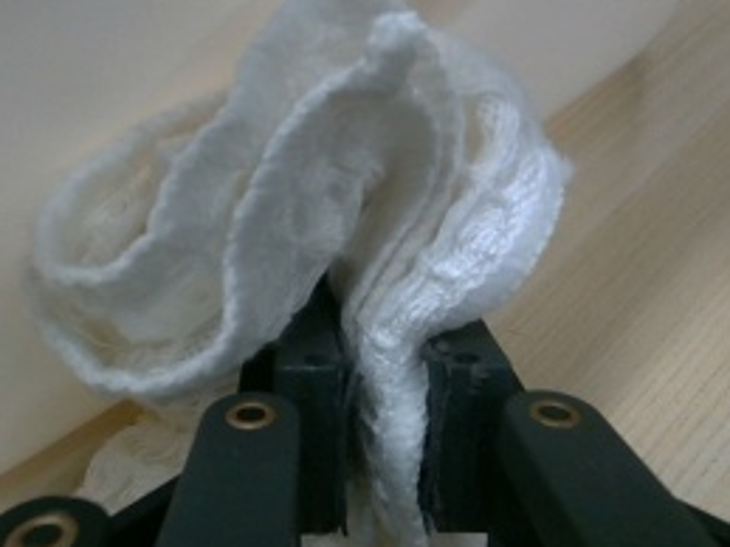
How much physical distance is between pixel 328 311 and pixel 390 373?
0.014 m

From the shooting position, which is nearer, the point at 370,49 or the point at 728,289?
the point at 370,49

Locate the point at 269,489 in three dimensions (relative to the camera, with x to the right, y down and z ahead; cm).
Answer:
(-0.9, 2.1, 5.9)

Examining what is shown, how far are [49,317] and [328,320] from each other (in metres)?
0.043

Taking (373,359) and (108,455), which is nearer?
(373,359)

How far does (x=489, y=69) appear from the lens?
0.089 meters

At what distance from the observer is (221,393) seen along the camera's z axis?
0.092 metres

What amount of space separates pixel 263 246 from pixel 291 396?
0.021 m

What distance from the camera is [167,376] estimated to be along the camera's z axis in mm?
87

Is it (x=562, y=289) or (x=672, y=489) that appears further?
(x=562, y=289)

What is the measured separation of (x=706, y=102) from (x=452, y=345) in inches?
5.42

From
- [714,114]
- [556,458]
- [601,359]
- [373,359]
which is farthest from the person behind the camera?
[714,114]

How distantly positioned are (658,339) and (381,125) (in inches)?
3.72

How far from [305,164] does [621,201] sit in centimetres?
10.8

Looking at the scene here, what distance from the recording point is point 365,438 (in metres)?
0.085

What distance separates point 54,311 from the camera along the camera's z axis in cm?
9.0

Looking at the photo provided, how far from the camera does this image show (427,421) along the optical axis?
0.084 m

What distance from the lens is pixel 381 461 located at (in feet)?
0.273

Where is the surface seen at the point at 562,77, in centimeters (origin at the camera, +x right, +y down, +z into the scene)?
(5.4, -5.4, 17.3)

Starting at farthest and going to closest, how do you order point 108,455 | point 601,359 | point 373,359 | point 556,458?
1. point 601,359
2. point 108,455
3. point 373,359
4. point 556,458

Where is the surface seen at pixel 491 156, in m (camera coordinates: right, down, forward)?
(0.017, -0.016, 0.085)

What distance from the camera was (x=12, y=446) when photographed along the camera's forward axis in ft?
0.420

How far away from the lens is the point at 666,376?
0.460 ft
